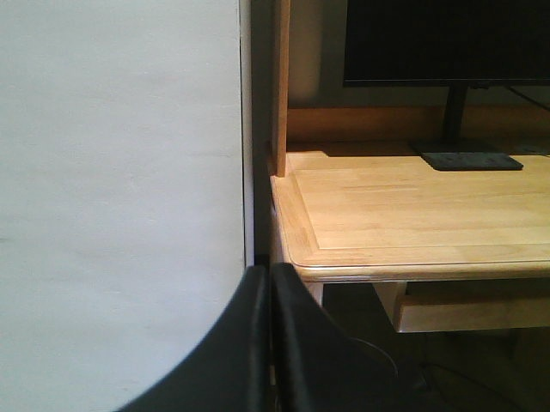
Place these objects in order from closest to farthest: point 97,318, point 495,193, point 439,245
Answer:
1. point 439,245
2. point 495,193
3. point 97,318

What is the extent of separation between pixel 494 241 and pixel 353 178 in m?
0.268

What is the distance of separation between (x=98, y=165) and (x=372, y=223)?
1.589 feet

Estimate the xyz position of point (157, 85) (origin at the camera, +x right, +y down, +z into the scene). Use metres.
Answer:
(-0.180, -0.171, 0.712)

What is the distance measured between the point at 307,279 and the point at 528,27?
60.6 centimetres

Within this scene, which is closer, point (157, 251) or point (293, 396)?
point (293, 396)

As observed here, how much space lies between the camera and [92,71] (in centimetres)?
69.7

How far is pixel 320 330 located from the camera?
0.272ft

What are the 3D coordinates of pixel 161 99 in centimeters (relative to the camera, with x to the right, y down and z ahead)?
(-17.5, -14.9, 72.3)

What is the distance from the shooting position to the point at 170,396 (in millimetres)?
61

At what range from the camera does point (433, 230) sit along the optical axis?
602 mm

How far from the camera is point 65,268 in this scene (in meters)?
0.843

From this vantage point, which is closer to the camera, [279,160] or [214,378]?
[214,378]

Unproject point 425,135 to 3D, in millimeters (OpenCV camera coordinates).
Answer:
(376, -123, 1002)

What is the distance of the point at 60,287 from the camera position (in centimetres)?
85.8

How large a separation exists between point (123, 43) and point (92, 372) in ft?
2.321

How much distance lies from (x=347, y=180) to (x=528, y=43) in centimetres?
39.7

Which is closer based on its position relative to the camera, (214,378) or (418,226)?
(214,378)

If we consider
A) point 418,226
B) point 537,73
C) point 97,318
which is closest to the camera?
point 418,226

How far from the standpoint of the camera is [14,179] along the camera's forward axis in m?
0.766

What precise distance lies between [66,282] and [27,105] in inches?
14.06

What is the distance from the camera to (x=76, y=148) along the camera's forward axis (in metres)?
0.748

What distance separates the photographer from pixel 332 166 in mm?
840
